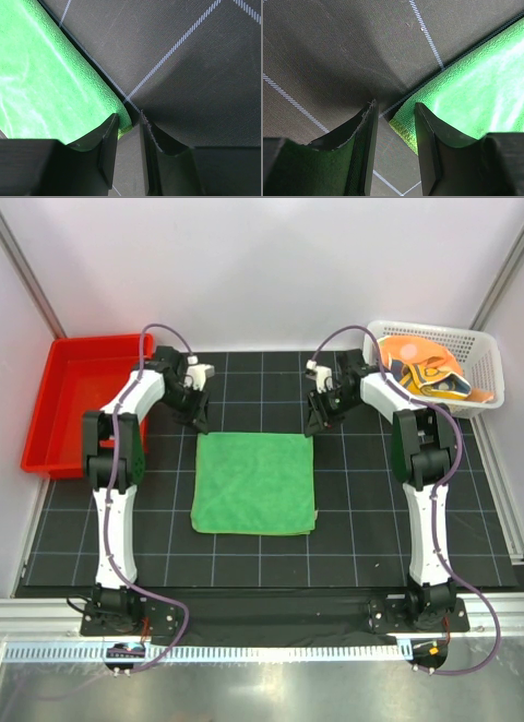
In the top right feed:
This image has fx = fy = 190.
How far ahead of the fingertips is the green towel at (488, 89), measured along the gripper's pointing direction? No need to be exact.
1 in
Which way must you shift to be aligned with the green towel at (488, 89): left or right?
Right
